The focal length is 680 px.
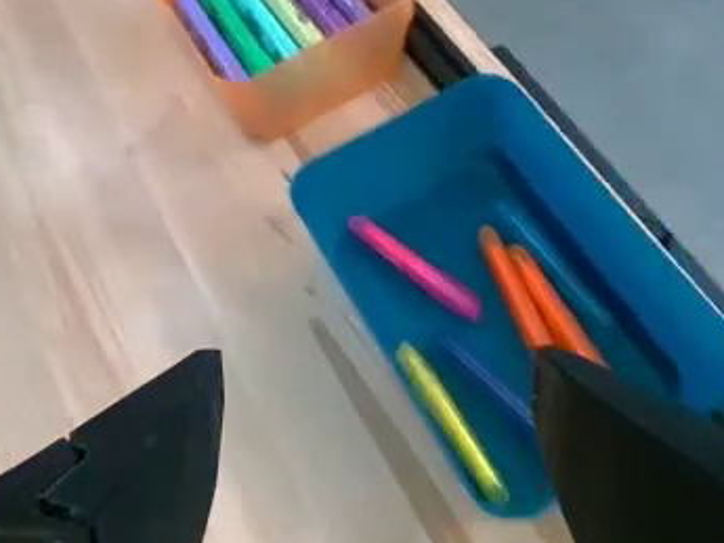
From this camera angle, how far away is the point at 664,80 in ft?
4.61

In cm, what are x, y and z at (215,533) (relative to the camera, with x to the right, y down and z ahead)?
(-7.1, 12.6, 32.5)

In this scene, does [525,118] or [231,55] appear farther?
[231,55]

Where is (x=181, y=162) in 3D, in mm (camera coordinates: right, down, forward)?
(-112, -68, 414)

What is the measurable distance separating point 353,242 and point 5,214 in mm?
218

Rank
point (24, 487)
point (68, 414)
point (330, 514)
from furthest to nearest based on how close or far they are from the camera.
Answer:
point (68, 414), point (330, 514), point (24, 487)

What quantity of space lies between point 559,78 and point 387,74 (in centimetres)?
111.2

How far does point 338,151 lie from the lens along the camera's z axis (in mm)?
331

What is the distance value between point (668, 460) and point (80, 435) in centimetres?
6.3

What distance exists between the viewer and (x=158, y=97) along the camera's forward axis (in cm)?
43.5

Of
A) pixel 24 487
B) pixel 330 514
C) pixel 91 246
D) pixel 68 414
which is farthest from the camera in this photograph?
pixel 91 246

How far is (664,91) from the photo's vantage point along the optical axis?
1396 millimetres

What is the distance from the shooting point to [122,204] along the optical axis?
0.40m

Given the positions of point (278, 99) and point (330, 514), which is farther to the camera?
point (278, 99)

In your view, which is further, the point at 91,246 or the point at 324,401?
the point at 91,246

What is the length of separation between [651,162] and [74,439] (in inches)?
55.26

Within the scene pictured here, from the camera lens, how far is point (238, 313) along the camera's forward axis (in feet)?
1.22

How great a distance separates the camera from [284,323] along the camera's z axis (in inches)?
14.46

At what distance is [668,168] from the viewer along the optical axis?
132.3cm

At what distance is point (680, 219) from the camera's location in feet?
4.20

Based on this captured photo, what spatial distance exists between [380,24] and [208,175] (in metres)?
0.13

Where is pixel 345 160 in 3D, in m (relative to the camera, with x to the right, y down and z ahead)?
(-0.009, -0.055, 0.338)

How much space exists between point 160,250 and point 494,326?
192mm
